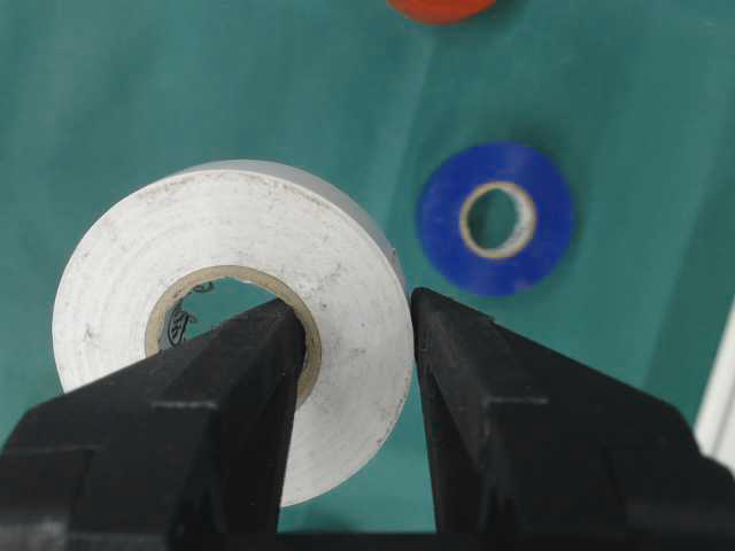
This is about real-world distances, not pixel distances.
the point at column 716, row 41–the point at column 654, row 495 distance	35.3 centimeters
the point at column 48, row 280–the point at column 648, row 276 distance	29.9 centimeters
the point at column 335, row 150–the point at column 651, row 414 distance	28.8 centimeters
